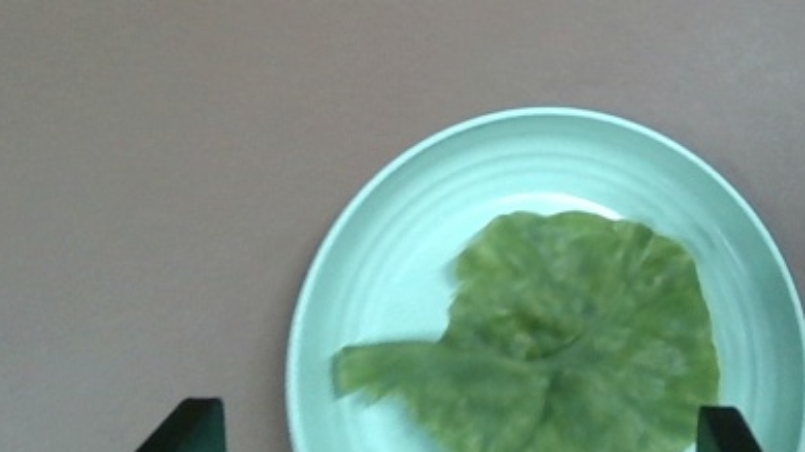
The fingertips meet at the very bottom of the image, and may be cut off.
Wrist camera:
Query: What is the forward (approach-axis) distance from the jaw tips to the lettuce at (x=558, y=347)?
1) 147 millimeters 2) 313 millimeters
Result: 1)
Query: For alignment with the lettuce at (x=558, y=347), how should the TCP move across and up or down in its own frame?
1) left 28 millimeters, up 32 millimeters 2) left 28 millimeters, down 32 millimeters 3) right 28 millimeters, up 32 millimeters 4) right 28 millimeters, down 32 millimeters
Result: 4)
